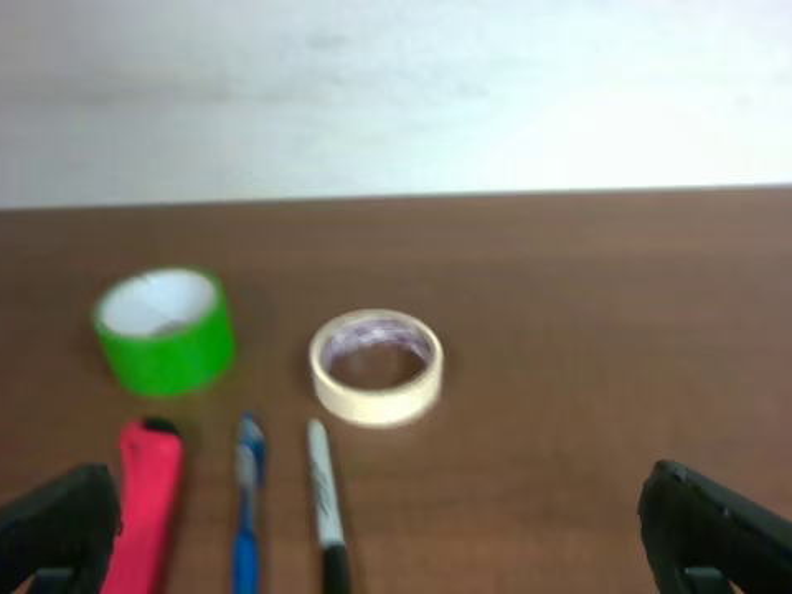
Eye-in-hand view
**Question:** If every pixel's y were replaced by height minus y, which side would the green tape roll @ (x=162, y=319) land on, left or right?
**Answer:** Left.

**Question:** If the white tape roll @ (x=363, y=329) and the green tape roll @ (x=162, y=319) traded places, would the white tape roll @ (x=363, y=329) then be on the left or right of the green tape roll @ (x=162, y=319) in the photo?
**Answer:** Left.

